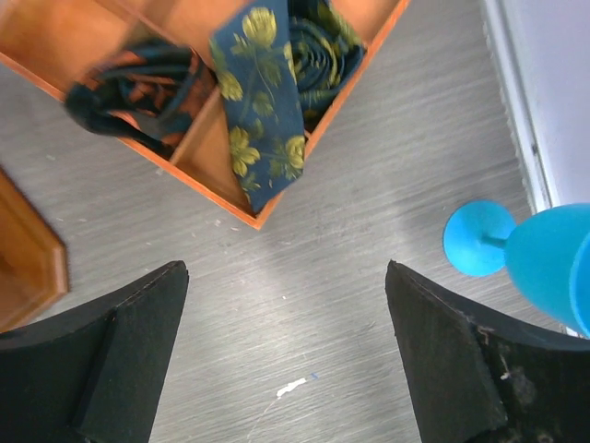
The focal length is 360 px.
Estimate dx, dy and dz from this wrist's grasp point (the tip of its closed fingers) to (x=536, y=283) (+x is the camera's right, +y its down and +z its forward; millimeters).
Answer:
(153, 18, 71)

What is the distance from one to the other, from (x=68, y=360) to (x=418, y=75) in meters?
0.353

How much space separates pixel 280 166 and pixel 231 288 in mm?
132

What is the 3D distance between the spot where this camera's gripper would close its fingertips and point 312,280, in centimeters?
20.6

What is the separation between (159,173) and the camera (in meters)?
0.336

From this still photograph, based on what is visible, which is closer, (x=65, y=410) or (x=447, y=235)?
(x=65, y=410)

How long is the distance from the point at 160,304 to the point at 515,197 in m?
0.353

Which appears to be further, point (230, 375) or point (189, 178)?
point (230, 375)

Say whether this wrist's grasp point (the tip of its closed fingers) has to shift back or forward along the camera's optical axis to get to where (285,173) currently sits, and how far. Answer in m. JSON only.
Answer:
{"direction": "forward", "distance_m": 0.138}

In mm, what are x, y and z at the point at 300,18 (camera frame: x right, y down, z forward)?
(8, -164, 286)

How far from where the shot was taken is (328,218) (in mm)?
346

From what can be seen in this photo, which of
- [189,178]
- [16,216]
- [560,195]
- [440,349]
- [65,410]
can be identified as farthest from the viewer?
[560,195]

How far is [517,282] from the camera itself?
24.6 cm

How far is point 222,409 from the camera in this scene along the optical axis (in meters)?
0.360

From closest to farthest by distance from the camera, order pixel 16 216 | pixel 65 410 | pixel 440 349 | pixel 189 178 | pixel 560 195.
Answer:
pixel 65 410, pixel 440 349, pixel 189 178, pixel 16 216, pixel 560 195

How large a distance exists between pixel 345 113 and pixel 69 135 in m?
0.256

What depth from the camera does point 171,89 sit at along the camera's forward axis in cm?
28.6

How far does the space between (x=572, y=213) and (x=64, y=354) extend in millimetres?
260

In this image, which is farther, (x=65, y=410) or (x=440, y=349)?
(x=440, y=349)

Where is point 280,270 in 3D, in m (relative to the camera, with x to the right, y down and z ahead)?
(-0.009, 0.043, 0.349)

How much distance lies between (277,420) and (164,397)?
11.5 cm

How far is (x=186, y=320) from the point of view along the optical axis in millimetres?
350

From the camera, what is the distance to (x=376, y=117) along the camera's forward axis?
0.338 m

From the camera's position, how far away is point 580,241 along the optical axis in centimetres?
19.2

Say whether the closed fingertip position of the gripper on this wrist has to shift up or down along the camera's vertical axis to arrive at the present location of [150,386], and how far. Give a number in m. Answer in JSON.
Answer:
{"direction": "down", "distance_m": 0.032}

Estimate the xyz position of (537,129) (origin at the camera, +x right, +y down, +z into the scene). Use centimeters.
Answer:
(26.8, -10.4, 38.7)

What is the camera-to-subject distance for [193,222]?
342mm
